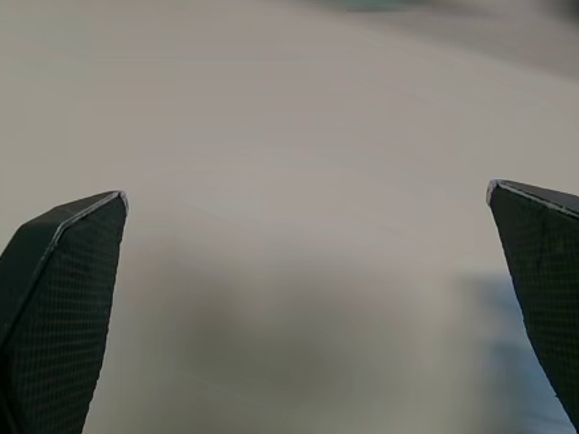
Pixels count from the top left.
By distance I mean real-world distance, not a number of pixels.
The distance from pixel (15, 355) to pixel (28, 307) is 6 mm.
The estimated depth of pixel (19, 351) from the camera is 60 mm.
Pixel (15, 355) is at a depth of 60 mm.
